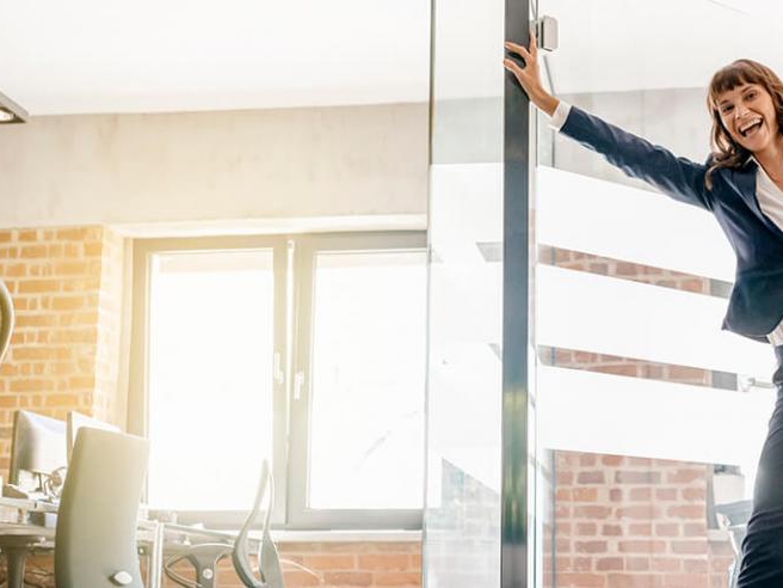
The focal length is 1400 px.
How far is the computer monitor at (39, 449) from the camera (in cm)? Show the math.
Edges: (39, 413), (39, 490)
True size ≈ 28.7 cm
Size in pixels = 490 − 413 = 77 px
Distance = focal length × true size / size in pixels = 1400 × 28.7 / 77 = 521.8 cm
